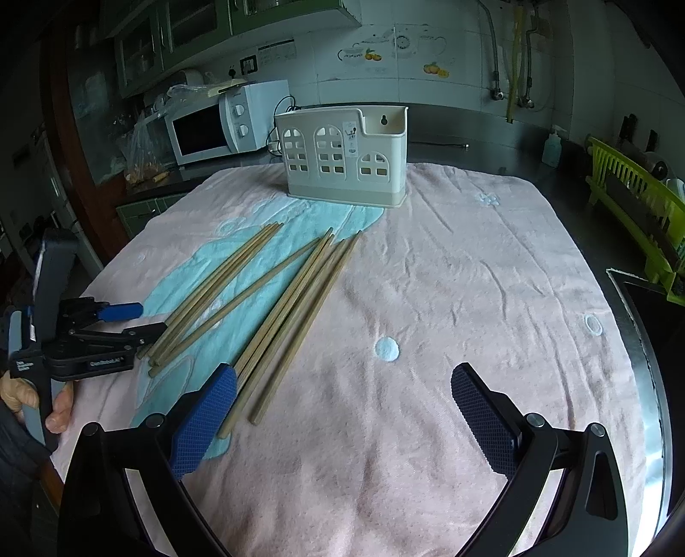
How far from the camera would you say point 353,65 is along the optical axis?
752 millimetres

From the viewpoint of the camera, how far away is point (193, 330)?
23.0 cm

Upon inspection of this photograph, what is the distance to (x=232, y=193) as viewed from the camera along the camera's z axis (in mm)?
469

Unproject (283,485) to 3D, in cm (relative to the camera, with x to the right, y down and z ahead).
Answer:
(-3.7, 12.2, 13.0)

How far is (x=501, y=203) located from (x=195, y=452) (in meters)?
0.47

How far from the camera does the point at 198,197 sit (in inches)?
19.40

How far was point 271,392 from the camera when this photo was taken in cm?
17.8

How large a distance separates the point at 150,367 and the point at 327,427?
0.594ft

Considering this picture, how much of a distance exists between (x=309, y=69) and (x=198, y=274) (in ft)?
3.36

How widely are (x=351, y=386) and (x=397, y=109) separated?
1.160 feet

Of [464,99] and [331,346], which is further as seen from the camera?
[464,99]

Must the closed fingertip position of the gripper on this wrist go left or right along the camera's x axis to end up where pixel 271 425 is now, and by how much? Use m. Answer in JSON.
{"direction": "left", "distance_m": 0.050}

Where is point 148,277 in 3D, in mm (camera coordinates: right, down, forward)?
(-275, -21, 301)

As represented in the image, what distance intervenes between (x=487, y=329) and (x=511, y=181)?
16.40 inches

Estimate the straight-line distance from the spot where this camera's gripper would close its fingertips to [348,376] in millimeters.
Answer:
62

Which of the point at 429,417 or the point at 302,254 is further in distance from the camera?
the point at 302,254

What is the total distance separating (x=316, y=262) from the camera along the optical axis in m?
0.28

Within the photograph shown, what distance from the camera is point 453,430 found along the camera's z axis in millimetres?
146

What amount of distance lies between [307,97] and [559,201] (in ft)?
3.29

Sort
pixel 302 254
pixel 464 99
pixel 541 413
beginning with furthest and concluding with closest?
pixel 464 99 > pixel 302 254 > pixel 541 413

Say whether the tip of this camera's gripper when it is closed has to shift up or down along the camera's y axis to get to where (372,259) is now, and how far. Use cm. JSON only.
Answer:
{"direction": "up", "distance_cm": 7.1}

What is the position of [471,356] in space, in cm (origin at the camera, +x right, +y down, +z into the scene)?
(10.2, 5.1, 18.5)

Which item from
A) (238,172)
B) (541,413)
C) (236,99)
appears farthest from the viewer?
(236,99)

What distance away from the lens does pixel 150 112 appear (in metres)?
0.80

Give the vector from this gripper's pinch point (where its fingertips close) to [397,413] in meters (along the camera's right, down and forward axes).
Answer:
(0.036, 0.045, 0.032)

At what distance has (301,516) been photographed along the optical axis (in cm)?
11.5

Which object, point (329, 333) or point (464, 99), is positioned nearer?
point (329, 333)
